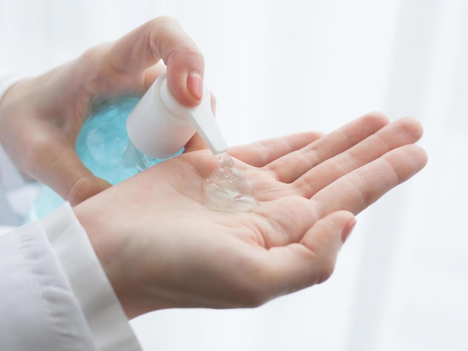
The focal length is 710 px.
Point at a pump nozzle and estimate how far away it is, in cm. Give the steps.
Position in the image: (207, 126)
Edges: (203, 90), (219, 153)
Size in pixels = √((219 - 203)² + (153 - 90)²) = 65 px
True size ≈ 3.3 cm
Depth = focal length × true size / size in pixels = 710 × 3.3 / 65 = 36.0 cm
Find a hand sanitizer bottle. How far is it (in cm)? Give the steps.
Position in the image: (136, 138)
Edges: (26, 219), (210, 101)
Size in pixels = √((210 - 26)² + (219 - 101)²) = 219 px
True size ≈ 12.2 cm
Depth = focal length × true size / size in pixels = 710 × 12.2 / 219 = 39.6 cm
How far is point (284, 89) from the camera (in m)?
0.56
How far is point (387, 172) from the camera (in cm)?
38.0
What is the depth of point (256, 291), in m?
0.31
